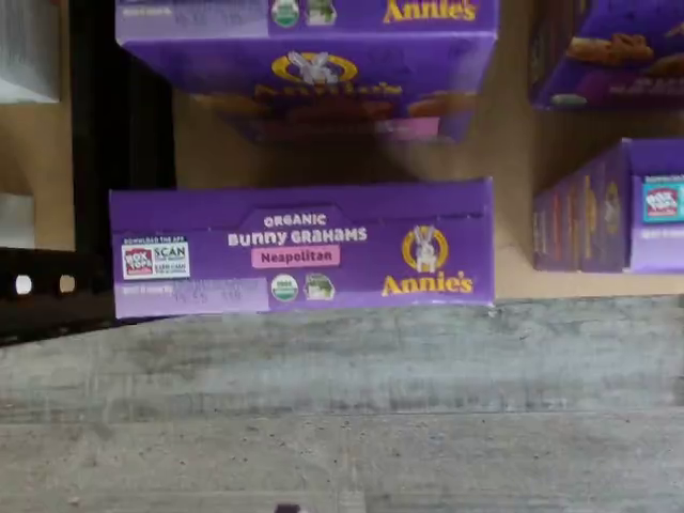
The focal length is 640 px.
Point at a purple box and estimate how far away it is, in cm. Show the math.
Location: (295, 70)
Endpoints: (157, 71), (484, 71)
Span in the image = 484 - 157 = 327 px
True span ≈ 13.4 cm
Distance from the camera = focal length × true span / span in the image = 640 × 13.4 / 327 = 26.2 cm
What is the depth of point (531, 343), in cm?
48.1
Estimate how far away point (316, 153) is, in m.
0.432
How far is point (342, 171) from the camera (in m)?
0.431
